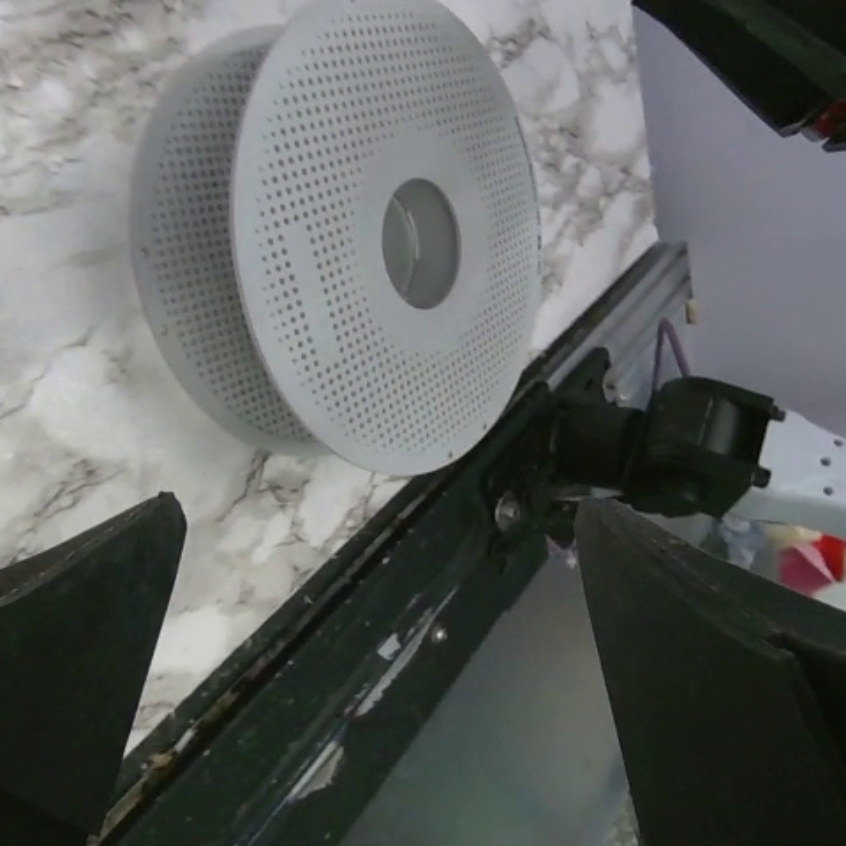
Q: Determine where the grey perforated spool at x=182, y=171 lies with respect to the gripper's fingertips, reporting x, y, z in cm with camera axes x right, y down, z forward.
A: -8.6, -12.3, 12.7
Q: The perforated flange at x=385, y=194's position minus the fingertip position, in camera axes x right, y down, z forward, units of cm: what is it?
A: -0.4, -11.3, 12.4
